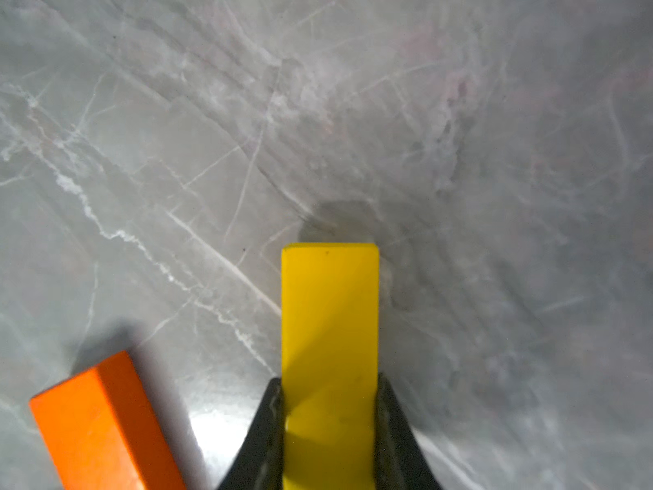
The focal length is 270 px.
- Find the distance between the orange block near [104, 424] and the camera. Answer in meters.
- approximately 0.094 meters
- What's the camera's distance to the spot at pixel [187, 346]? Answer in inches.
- approximately 4.2 inches
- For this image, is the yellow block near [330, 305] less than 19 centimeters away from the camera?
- yes
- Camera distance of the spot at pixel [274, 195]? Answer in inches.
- approximately 4.1 inches
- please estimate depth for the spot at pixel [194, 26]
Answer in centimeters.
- approximately 10.3 centimeters
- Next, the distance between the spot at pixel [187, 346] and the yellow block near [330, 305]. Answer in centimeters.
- approximately 6.4 centimeters
